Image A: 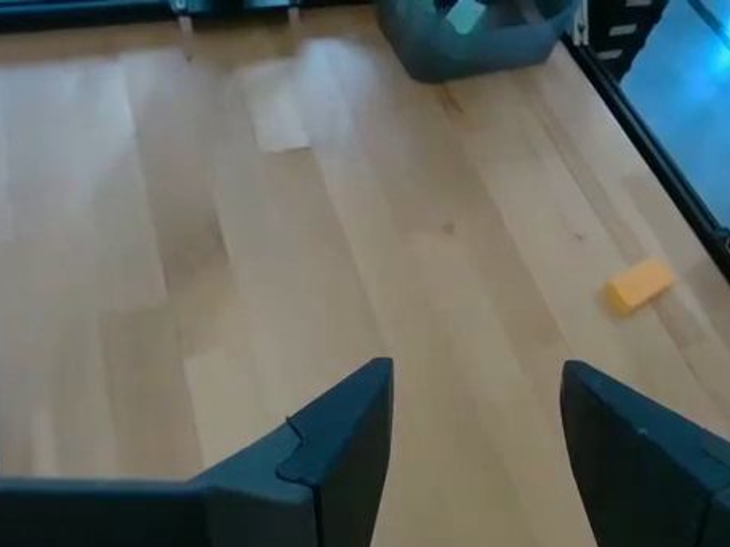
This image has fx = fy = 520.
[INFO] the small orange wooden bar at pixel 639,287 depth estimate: 450 mm
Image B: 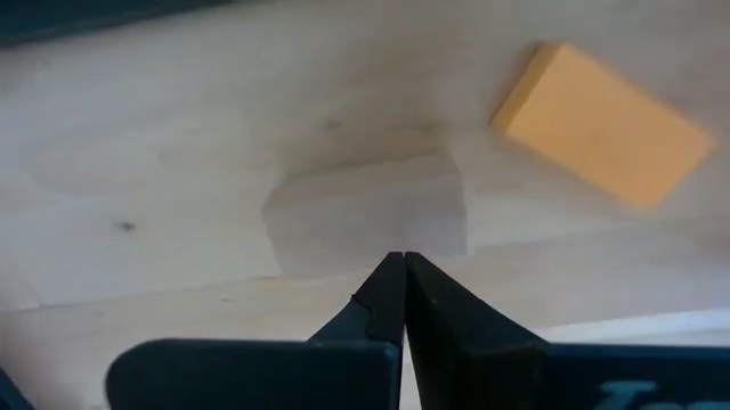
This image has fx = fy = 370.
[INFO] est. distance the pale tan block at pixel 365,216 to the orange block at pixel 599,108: 88 mm
